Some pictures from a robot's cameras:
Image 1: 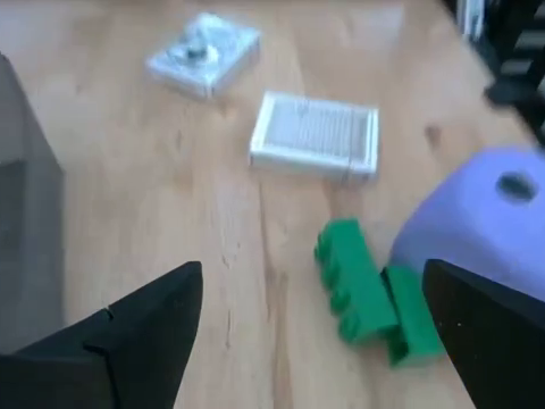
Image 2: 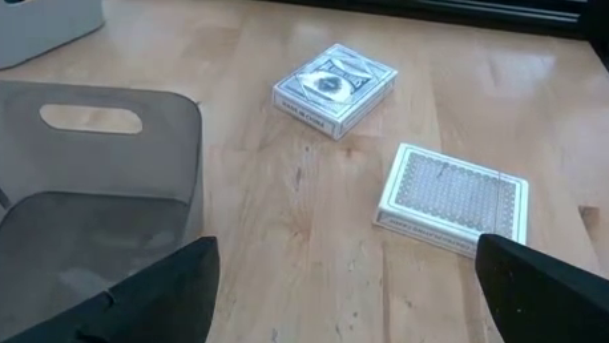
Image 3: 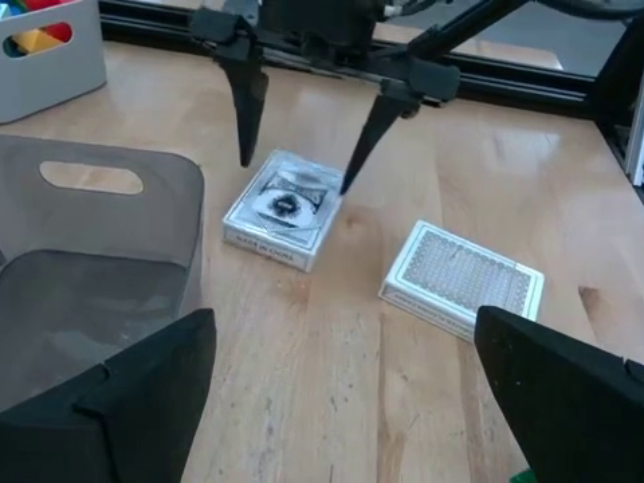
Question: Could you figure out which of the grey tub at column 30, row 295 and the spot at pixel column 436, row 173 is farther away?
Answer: The spot at pixel column 436, row 173 is further.

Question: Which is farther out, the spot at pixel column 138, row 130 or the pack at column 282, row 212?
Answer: The spot at pixel column 138, row 130 is further.

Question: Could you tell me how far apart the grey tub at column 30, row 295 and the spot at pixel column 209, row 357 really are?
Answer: About 209 millimetres apart.

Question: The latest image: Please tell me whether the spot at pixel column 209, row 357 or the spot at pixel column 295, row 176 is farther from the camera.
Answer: The spot at pixel column 295, row 176 is further away.

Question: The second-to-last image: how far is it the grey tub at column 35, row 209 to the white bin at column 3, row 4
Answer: Estimated: 181 millimetres.

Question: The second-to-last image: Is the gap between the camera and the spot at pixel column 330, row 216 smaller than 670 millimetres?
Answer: Yep.

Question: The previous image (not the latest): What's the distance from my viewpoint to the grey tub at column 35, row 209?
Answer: 270 millimetres.

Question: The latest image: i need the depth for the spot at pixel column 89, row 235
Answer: That's 262 millimetres.

